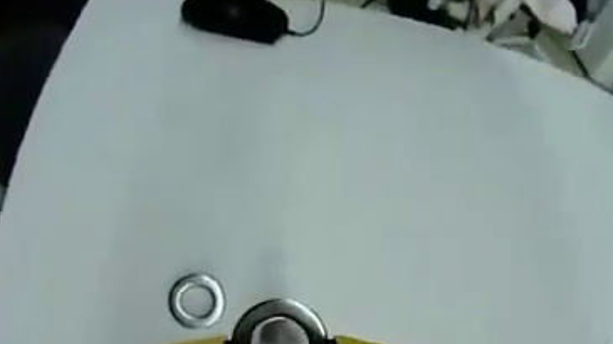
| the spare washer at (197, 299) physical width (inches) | 1.4 |
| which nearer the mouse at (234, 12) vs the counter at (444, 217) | counter |
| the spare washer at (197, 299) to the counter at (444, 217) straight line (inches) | 8.3 |
